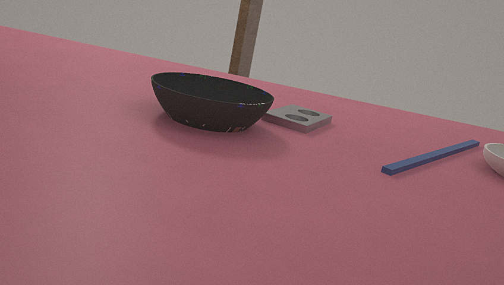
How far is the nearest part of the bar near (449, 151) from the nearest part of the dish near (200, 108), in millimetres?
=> 107 millimetres.
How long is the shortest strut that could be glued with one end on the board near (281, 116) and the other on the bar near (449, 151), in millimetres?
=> 91 millimetres.
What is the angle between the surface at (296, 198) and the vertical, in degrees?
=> 90°.
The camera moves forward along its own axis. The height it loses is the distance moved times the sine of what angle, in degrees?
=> 17°.
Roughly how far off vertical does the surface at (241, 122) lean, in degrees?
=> 35°.
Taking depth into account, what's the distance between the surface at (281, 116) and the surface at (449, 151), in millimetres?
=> 170 millimetres.
